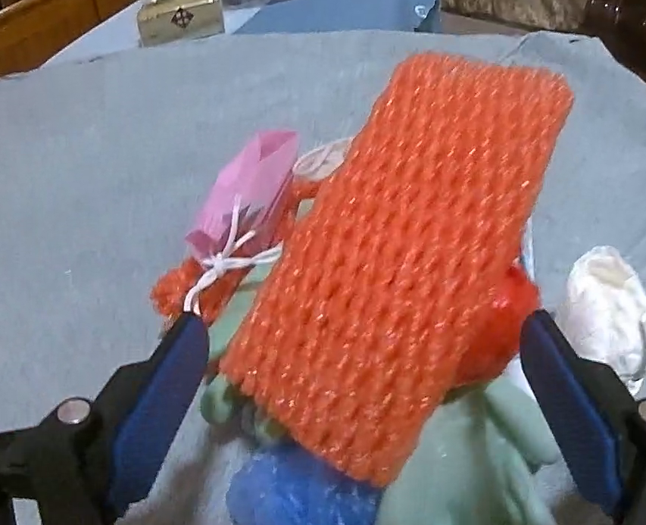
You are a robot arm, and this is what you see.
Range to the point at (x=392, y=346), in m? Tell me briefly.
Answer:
Relative to the camera, the point at (x=392, y=346) sits at a depth of 0.118 m.
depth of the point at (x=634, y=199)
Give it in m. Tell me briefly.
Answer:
The camera is separated from the point at (x=634, y=199) by 0.249 m.
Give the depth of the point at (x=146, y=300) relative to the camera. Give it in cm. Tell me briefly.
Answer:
The point at (x=146, y=300) appears at a camera distance of 24.9 cm.
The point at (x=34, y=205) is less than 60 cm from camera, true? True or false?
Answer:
true
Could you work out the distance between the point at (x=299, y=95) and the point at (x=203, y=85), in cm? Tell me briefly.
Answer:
The point at (x=299, y=95) and the point at (x=203, y=85) sit about 11.0 cm from each other.
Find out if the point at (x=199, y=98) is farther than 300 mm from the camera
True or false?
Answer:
true
